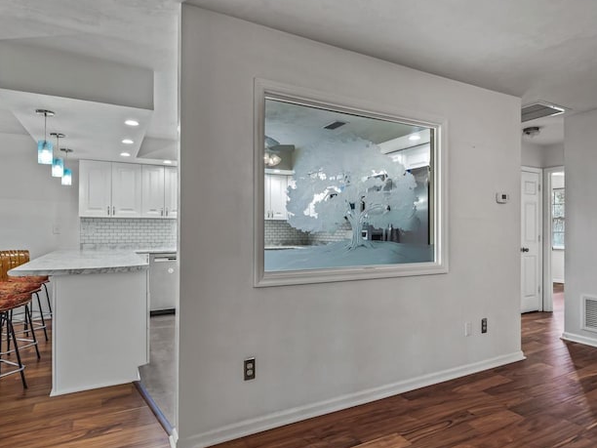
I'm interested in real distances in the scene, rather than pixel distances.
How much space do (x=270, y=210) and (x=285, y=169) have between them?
29 cm

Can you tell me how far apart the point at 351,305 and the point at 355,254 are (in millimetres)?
367

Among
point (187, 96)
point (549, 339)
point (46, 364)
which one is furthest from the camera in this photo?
point (549, 339)

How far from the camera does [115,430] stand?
90.3 inches

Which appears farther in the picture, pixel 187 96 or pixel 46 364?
pixel 46 364

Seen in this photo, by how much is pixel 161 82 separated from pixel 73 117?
0.85m

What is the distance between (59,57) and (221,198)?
1.82 metres

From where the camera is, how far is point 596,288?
4042 millimetres

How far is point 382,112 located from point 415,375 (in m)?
2.04

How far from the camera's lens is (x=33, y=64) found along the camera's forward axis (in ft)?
9.03

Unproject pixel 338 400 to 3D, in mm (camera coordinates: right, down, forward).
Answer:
(272, 1217, 2585)

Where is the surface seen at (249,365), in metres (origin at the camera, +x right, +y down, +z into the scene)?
(-0.30, 0.87, 2.30)

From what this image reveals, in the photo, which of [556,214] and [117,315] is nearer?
[117,315]

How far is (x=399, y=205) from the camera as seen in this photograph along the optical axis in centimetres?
297

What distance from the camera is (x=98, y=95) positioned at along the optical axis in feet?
9.77

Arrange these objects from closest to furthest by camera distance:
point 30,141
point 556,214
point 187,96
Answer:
1. point 187,96
2. point 30,141
3. point 556,214

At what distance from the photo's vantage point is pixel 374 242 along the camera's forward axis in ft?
9.33

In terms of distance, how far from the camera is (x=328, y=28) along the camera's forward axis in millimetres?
2384

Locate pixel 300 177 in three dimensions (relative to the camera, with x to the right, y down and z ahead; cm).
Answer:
(2, -32, 256)

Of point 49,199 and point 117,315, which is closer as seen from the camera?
point 117,315

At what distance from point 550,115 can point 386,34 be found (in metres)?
2.88

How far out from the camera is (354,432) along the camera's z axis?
7.53 feet

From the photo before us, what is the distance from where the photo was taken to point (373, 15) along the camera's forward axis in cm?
224
